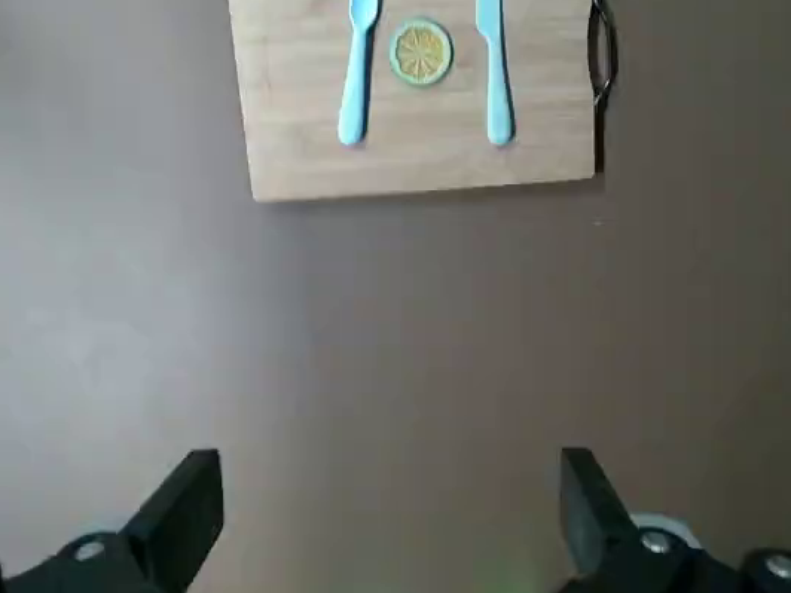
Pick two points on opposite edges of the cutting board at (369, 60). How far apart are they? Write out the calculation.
Real span ≈ 32.9 cm
Edges: (237, 70), (586, 44)
Span in the image = √((586 - 237)² + (70 - 44)²) = 350 px
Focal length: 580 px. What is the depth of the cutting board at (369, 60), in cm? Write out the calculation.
Distance from the camera = focal length × real span / span in the image = 580 × 32.9 / 350 = 54.5 cm
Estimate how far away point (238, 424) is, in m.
0.624
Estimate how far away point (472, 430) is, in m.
0.618
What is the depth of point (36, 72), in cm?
55.8
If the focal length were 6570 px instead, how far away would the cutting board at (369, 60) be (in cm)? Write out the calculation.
Distance from the camera = focal length × real span / span in the image = 6570 × 32.9 / 350 = 617.6 cm
